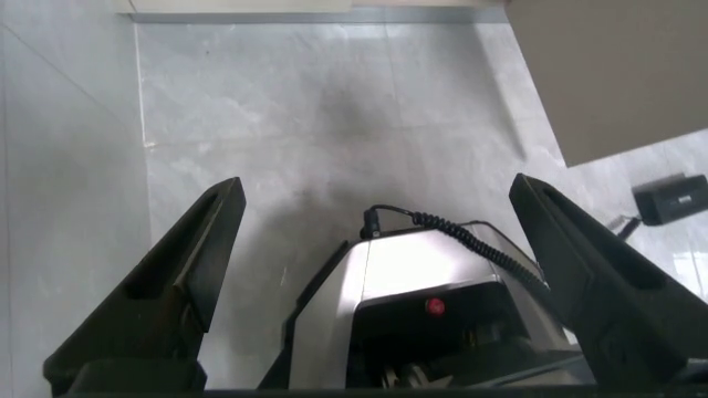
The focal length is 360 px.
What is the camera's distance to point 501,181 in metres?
0.892

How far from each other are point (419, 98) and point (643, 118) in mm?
443

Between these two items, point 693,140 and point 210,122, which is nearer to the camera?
point 210,122

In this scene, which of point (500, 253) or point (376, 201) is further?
point (376, 201)

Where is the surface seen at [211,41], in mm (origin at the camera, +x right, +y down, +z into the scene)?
(-297, -359, 771)

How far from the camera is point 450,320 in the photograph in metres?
0.571

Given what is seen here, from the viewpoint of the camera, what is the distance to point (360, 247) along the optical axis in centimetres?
54.6

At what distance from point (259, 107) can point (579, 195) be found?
83.5cm

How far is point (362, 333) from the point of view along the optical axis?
53.7 centimetres

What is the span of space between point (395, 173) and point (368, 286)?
36.1 cm

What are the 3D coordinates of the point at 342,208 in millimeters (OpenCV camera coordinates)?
(-16, 3, 798)

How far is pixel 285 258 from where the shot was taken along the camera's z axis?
761 millimetres

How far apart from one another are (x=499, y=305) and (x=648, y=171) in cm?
77.4

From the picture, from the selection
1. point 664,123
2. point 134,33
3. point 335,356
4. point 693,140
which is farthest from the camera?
point 693,140

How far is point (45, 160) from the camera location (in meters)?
0.409

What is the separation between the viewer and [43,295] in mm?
376

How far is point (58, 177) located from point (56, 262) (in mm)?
103

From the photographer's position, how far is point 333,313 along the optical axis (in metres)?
0.517

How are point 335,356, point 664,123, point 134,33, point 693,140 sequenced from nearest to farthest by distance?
point 335,356, point 664,123, point 134,33, point 693,140

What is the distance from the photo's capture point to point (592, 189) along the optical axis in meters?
0.946

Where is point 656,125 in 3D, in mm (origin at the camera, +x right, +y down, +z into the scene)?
(518, -139, 592)

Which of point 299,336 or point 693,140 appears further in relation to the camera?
point 693,140

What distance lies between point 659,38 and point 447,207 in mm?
478
